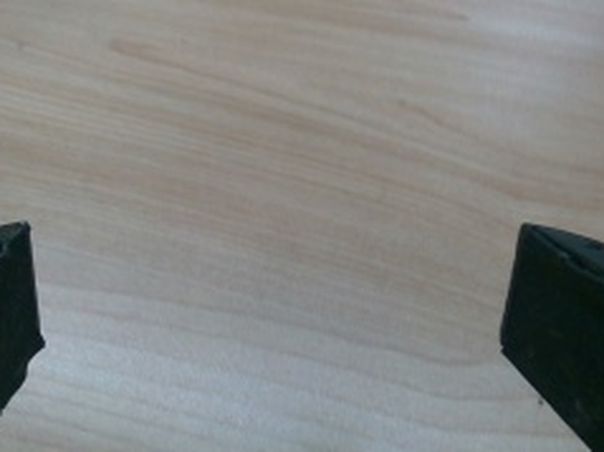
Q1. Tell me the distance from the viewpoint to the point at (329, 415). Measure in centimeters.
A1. The camera is 15.8 cm from the point at (329, 415).

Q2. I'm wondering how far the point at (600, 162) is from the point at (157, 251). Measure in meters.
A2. Roughly 0.165 m.

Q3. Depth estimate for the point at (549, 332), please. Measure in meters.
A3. That's 0.087 m.

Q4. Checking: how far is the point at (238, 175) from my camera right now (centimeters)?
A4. I'd say 19.1 cm.

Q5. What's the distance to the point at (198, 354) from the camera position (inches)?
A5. Estimated at 6.3 in.

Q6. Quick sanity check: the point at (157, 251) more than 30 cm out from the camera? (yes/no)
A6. No

